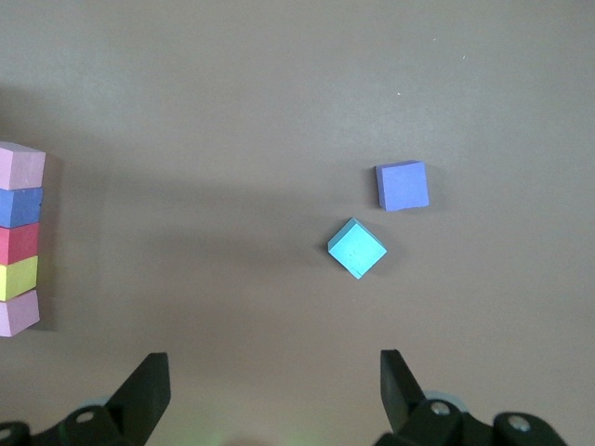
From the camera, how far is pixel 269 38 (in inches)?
20.63

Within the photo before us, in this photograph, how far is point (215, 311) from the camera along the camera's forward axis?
0.607 m

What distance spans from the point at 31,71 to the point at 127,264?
33.6 cm

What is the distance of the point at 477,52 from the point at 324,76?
219 mm

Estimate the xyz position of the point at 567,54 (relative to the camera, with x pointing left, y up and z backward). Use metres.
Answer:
(-0.376, 0.239, -0.501)

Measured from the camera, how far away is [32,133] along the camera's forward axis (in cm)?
57.4

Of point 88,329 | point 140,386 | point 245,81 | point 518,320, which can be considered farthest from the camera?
point 88,329

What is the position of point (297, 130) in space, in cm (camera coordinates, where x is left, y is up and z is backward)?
(0.3, 14.2, -54.6)

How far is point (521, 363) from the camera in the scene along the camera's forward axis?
0.588 metres

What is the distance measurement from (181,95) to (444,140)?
40.3 centimetres

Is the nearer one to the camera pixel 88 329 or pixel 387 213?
pixel 387 213

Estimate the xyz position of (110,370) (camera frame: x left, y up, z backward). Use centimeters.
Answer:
(34.1, -26.2, -64.1)

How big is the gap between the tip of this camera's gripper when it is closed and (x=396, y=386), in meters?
0.060

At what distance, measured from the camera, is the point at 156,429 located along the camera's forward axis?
0.654 meters

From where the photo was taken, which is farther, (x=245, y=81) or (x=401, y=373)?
(x=245, y=81)

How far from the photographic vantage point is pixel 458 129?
52.9 centimetres

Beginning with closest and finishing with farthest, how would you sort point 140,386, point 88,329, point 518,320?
point 140,386
point 518,320
point 88,329

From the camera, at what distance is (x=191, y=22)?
0.527 m

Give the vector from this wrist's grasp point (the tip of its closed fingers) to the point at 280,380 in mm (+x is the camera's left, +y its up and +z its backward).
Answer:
(23, -211, -457)

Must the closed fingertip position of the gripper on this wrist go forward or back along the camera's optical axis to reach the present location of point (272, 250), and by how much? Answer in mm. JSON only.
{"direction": "forward", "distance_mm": 419}

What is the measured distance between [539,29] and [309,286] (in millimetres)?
501

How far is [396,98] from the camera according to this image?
0.528 metres

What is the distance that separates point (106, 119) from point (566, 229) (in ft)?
2.405

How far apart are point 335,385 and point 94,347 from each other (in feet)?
1.414

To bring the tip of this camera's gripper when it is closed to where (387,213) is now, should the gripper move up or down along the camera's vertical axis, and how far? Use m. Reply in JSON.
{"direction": "up", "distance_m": 0.077}

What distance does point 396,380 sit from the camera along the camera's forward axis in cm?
12.3

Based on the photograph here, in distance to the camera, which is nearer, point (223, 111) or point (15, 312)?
point (223, 111)
